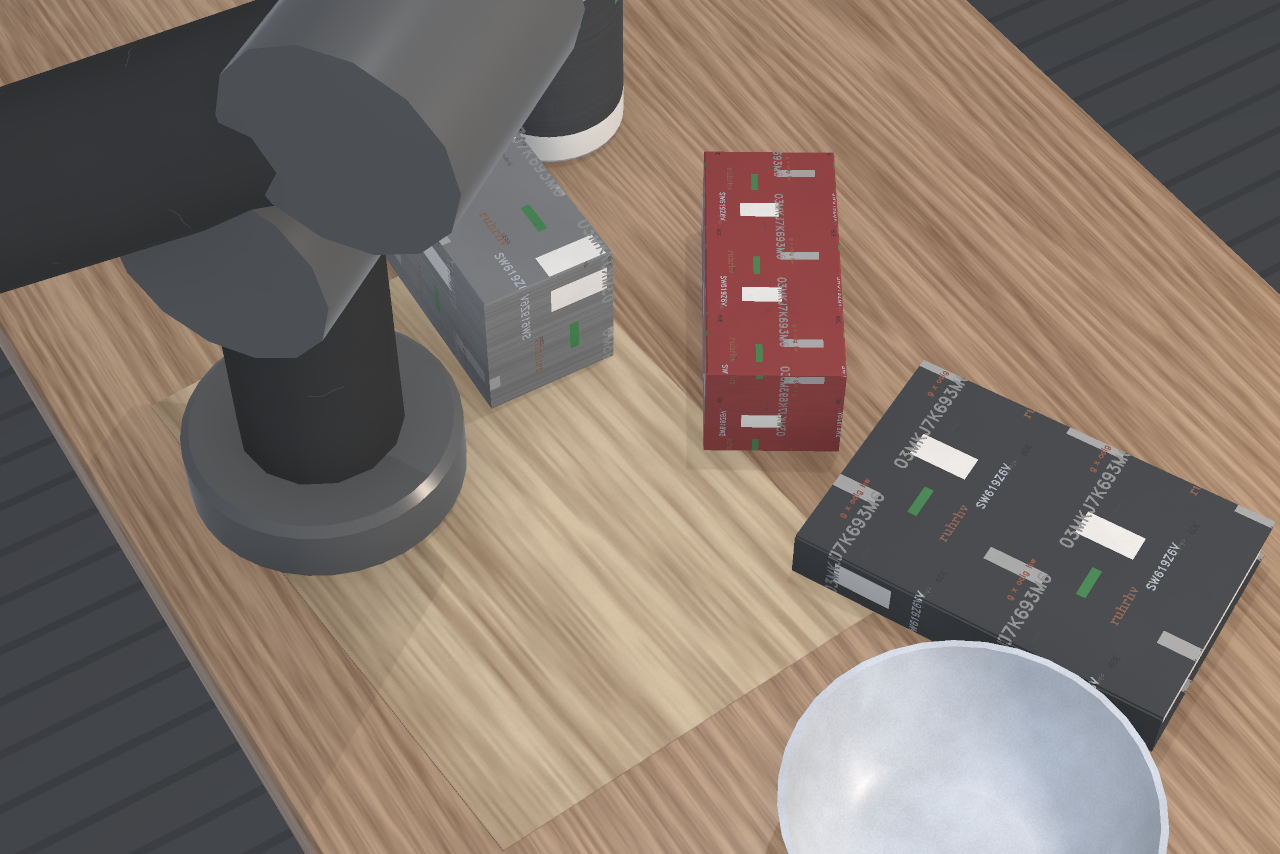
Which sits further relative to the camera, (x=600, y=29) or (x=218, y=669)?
(x=600, y=29)

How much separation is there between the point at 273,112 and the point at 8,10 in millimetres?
511

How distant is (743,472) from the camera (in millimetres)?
1072

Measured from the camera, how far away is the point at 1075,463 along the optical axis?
1.043m

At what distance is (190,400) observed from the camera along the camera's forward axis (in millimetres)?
1055

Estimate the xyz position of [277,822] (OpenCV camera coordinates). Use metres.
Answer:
(-0.281, 0.307, 1.840)

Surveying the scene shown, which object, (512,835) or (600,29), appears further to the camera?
(600,29)

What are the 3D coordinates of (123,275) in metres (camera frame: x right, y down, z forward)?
(-0.250, -0.073, 1.147)

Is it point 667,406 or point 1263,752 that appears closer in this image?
point 1263,752

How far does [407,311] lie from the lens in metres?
1.132

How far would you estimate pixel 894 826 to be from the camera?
95.5 centimetres

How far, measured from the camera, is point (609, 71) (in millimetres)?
1164

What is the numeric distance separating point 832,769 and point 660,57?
448 millimetres

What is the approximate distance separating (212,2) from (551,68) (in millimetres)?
468

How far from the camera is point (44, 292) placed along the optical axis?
1.140 metres

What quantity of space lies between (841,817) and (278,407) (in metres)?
0.285

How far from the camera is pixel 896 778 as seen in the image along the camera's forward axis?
0.966 meters
